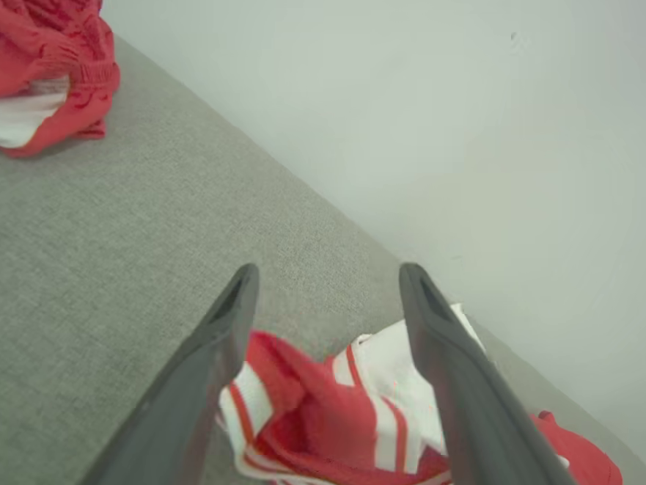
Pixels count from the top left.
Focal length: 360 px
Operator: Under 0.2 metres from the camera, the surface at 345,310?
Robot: No.
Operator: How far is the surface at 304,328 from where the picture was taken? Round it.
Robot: Roughly 0.22 metres.
